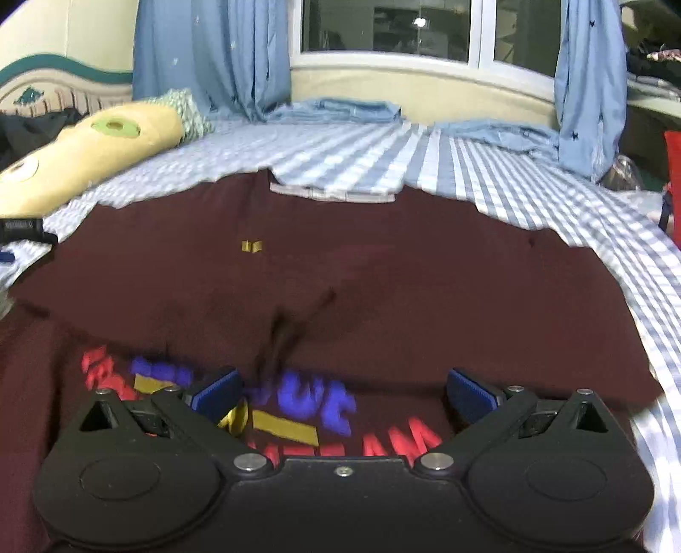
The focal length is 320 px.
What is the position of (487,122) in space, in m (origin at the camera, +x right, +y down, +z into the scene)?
(0.538, -0.654, 1.003)

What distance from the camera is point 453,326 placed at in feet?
0.672

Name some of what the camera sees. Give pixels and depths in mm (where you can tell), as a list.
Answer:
- window (392, 25)
- maroon shirt (340, 272): 253 mm

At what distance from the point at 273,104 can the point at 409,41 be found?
659 mm

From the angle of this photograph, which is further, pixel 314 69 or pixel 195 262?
pixel 314 69

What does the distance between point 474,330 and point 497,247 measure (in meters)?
0.142

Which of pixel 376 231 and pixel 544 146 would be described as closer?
pixel 376 231

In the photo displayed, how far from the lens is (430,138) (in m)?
0.867

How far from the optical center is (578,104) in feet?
2.367

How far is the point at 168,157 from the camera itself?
2.254 ft

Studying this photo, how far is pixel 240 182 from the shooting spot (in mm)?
406

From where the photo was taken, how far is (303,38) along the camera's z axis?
3.665 feet

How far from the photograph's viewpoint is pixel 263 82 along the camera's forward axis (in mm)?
1028

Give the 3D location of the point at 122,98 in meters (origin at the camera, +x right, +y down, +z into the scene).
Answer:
(-1.158, -1.012, 1.099)

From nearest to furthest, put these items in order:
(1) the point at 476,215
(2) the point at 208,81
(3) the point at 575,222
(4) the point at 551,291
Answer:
(4) the point at 551,291
(1) the point at 476,215
(3) the point at 575,222
(2) the point at 208,81

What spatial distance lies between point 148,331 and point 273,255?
12.3 cm

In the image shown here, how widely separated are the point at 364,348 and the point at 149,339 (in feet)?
0.479

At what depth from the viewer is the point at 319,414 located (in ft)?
0.509
